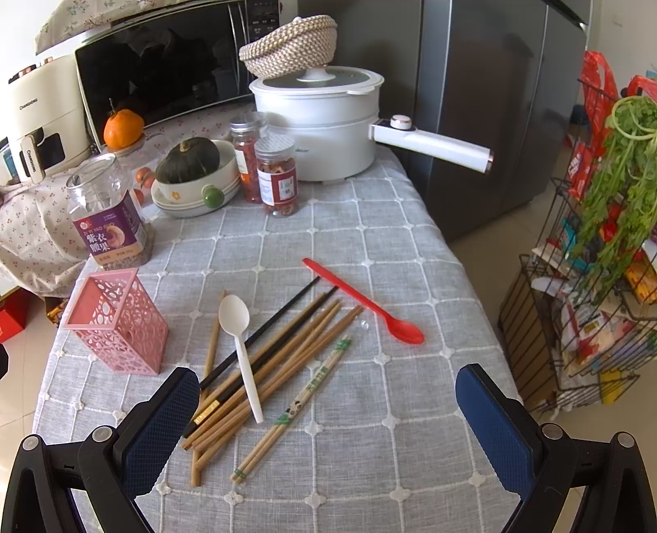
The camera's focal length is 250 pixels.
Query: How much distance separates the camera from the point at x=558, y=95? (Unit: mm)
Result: Somewhere near 694 mm.
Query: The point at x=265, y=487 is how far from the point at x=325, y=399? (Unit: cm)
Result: That's roughly 10.4 cm.
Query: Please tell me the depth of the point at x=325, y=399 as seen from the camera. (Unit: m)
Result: Estimated at 0.275 m.
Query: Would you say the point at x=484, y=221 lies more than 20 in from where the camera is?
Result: yes
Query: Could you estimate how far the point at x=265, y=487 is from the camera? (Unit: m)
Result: The camera is 0.213 m from the point at x=265, y=487.
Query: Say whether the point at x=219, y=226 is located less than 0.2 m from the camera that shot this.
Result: no
